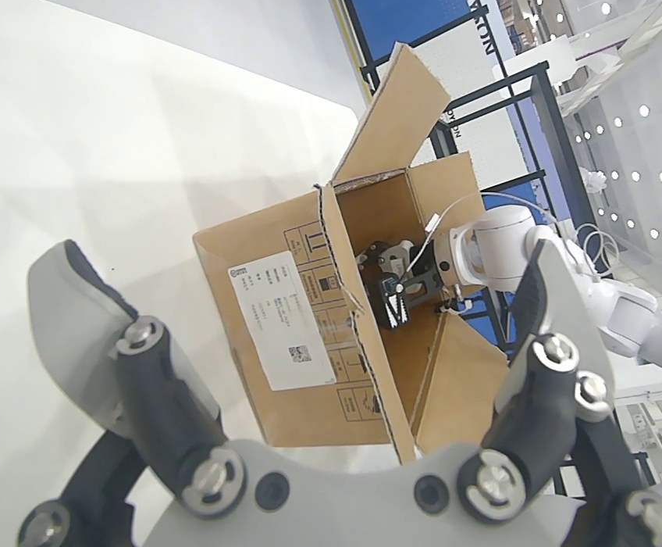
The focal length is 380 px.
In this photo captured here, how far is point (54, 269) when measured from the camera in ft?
0.296

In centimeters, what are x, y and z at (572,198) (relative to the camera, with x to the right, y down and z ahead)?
(71.5, -21.6, 103.6)

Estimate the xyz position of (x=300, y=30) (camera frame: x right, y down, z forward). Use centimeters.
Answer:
(-21.1, -159.9, 229.2)

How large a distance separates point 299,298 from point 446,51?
3.229 metres

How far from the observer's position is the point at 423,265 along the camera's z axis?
516 millimetres

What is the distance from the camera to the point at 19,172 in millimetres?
252

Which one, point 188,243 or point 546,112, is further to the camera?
point 546,112

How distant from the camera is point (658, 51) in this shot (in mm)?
4028

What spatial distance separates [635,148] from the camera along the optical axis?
5.003 m

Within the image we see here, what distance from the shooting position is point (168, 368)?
0.271 ft

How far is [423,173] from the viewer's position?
50.3cm

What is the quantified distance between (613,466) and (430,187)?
47.0 centimetres

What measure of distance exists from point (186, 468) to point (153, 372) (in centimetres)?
2.0

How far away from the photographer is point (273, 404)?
35.6 cm

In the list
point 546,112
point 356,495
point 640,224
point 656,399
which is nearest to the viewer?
point 356,495

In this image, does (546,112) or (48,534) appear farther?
(546,112)

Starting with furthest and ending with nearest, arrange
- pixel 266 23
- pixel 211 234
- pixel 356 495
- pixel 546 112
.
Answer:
pixel 266 23 → pixel 546 112 → pixel 211 234 → pixel 356 495

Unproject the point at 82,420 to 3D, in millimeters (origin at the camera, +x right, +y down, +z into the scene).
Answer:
(-165, 97, 262)

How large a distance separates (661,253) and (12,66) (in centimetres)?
716.5

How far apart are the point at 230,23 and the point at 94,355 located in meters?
1.992

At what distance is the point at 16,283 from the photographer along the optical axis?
0.790 ft

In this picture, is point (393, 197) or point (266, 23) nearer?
point (393, 197)

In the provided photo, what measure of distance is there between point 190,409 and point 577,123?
7111 millimetres
